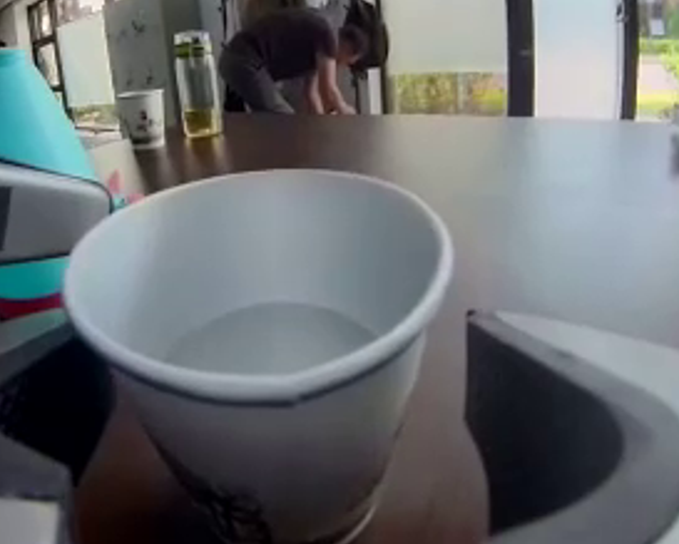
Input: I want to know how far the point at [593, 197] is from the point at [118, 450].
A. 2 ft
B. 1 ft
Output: B
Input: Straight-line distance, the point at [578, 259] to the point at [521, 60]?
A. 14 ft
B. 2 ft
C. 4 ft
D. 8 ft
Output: D
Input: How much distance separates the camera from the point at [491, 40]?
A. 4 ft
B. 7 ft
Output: B
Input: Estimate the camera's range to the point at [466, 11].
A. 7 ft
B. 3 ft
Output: A
